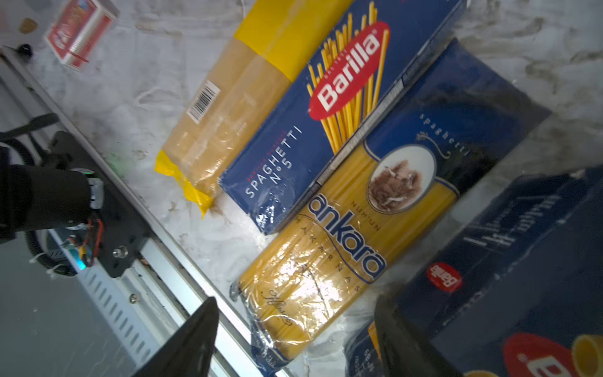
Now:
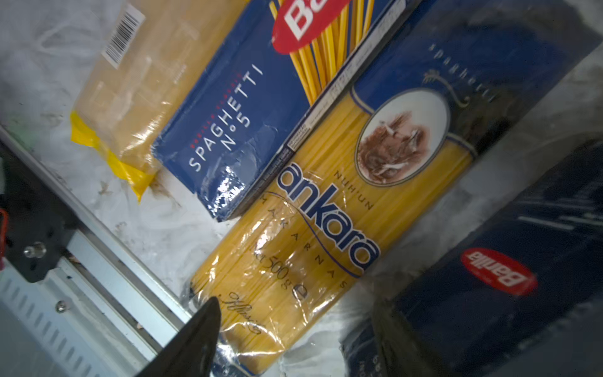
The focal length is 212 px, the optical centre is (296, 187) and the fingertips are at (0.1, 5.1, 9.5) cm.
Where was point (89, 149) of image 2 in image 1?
[167, 177]
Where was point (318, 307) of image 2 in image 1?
[337, 306]
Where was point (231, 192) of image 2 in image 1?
[275, 214]
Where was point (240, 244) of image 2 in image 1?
[278, 253]
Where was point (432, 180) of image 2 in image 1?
[425, 210]
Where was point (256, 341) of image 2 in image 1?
[288, 331]
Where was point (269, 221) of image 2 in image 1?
[302, 236]
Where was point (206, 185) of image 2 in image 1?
[257, 208]
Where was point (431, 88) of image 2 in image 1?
[421, 144]
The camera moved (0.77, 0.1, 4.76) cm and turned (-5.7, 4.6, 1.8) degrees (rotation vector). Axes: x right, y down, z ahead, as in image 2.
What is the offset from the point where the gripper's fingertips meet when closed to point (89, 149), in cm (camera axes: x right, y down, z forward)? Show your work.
Same point in image 1: (167, 177)
Lens distortion: small
Without the rotation = (167, 177) rotated by (5.7, -4.6, -1.8) degrees = (140, 159)
Disparity in x = 140 - 89 = 51 px
Pixels from centre = 140 - 296 = -156 px
Depth = (focal length * move right - pixels from centre * move ahead) / disparity = (212 * 0.77 - (-156) * 4.76) / 51 = (163.24 - (-742.56)) / 51 = 905.8 / 51 = 17.8 cm
Right of the camera ≈ -17.5 cm
Down from the camera ≈ -3.0 cm
From the fingertips = (right, down, depth) - fingertips = (-17.5, -3.0, 17.8) - (0.1, 5.1, 9.5) = (-17.6, -8.1, 8.3) cm
Between the fingers? no
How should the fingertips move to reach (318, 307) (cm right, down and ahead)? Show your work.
Same point in image 1: (337, 306)
Lens distortion: small
Without the rotation = (337, 306) rotated by (5.7, -4.6, -1.8) degrees = (321, 277)
Disparity in y = 277 - 307 = -30 px
Pixels from centre = 277 - 187 = 90 px
Depth = (focal length * move down - pixels from centre * move ahead) / disparity = (212 * 0.1 - 90 * 4.76) / (-30) = (21.2 - 428.4) / (-30) = -407.2 / (-30) = 13.6 cm
Right of the camera ≈ 1.4 cm
Down from the camera ≈ 7.2 cm
From the fingertips = (right, down, depth) - fingertips = (1.4, 7.2, 13.6) - (0.1, 5.1, 9.5) = (1.3, 2.1, 4.1) cm
Between the fingers? no
